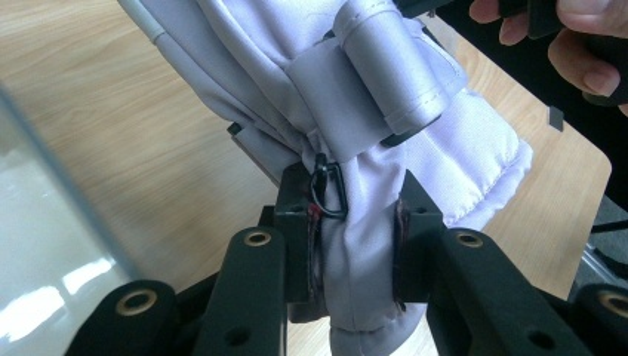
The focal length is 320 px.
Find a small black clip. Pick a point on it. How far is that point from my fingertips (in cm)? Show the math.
Where the fingertips would meet: pixel (341, 199), depth ≈ 11.4 cm
Small black clip: pixel (328, 171), depth ≈ 8.9 cm
Forward = object depth - fingertip depth = 8.9 - 11.4 = -2.5 cm
Right of the fingertips ≈ -0.6 cm
Down from the fingertips ≈ -0.9 cm
Total distance = √(forward² + right² + down²) = √((-2.5)² + (-0.6)² + (-0.9)²) = 2.7 cm
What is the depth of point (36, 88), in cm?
25.9
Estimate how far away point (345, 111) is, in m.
0.085
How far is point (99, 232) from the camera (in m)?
0.221
